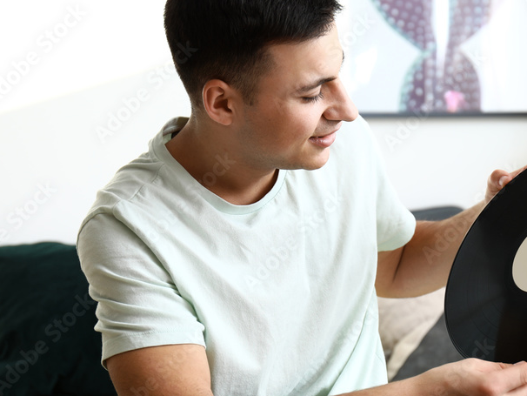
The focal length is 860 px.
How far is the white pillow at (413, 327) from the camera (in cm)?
234.2
